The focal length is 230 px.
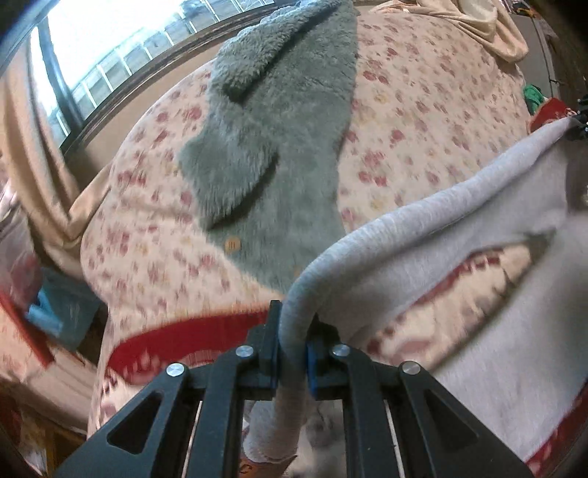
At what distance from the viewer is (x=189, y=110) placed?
1.077 feet

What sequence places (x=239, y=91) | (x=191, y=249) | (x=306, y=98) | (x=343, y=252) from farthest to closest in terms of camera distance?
(x=191, y=249)
(x=306, y=98)
(x=239, y=91)
(x=343, y=252)

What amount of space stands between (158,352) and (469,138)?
78.8cm

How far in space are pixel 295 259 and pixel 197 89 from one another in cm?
36.8

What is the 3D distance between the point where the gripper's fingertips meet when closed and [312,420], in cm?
24.5

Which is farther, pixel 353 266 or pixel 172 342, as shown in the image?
pixel 172 342

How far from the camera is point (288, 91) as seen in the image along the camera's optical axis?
317mm

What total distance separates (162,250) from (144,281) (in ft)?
0.28

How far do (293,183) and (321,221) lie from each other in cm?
7.1

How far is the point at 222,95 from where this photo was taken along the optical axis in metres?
0.27

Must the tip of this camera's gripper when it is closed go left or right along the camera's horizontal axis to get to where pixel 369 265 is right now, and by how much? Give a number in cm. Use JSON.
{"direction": "right", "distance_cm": 3.0}

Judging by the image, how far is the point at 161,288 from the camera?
0.39 metres

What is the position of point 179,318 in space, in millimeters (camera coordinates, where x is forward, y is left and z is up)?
(377, 217, -135)

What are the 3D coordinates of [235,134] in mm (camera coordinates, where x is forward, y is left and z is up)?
(291, 83, 164)

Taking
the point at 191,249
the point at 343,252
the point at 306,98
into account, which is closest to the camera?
the point at 343,252

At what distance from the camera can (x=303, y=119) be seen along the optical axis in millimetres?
324

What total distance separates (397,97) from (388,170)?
165 mm

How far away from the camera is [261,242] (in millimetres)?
363

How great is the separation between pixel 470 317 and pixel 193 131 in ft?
1.77

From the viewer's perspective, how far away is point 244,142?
0.970 ft

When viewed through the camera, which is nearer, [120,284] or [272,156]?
[272,156]

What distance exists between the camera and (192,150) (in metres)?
0.31

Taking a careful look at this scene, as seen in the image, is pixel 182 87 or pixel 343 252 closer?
pixel 343 252

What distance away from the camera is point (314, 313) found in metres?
0.09

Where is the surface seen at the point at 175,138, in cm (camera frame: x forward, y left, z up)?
(33.4, 21.2, 19.6)

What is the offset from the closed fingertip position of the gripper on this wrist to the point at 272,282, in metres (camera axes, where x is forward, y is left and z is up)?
(0.238, 0.033, -0.023)

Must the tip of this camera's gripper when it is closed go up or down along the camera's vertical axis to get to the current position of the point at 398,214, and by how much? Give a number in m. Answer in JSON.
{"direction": "up", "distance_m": 0.048}
